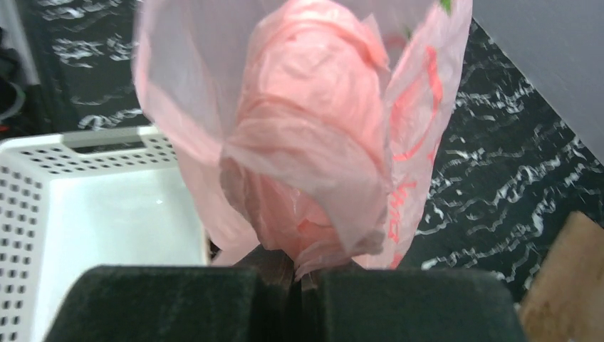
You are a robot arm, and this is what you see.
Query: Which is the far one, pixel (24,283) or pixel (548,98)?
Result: pixel (548,98)
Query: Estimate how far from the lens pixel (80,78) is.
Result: about 45.2 cm
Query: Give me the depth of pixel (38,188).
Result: about 36.5 cm
